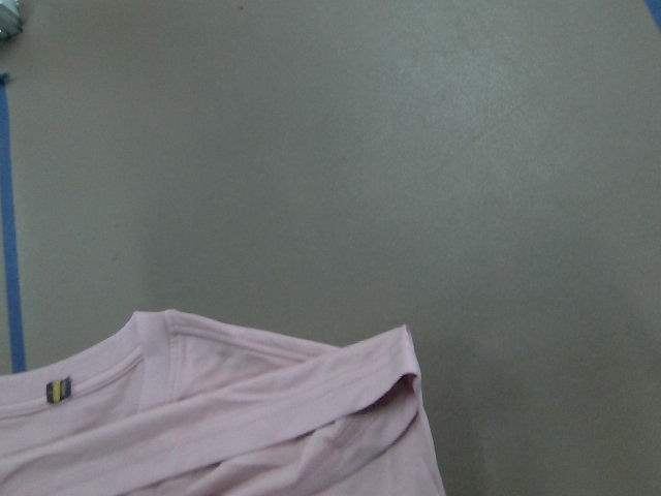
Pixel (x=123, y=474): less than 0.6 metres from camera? yes
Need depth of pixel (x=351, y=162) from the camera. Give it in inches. 10 inches
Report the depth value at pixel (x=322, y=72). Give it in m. 0.28 metres
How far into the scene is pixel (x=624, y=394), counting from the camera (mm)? 210 millimetres
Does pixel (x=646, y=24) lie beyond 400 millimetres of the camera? no
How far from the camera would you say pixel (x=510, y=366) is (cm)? 22 centimetres
